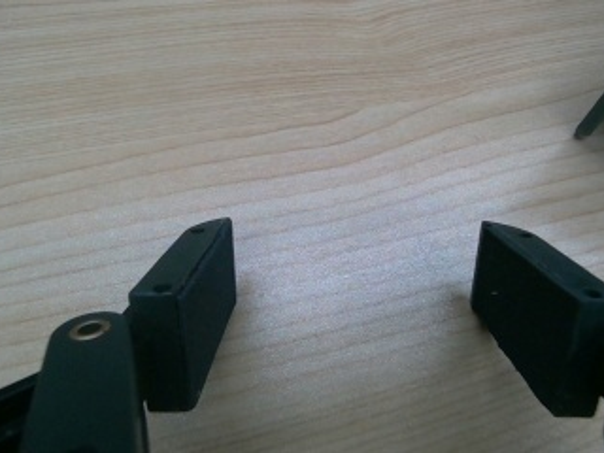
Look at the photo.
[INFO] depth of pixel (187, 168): 13.1 cm.
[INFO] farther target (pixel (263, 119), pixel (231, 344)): Pixel (263, 119).
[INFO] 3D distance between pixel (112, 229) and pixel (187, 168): 2.9 cm.
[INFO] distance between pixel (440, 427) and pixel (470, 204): 6.3 cm.
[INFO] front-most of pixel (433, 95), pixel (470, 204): Pixel (470, 204).
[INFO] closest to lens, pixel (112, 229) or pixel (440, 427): Pixel (440, 427).
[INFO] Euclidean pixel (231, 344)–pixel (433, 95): 10.8 cm.
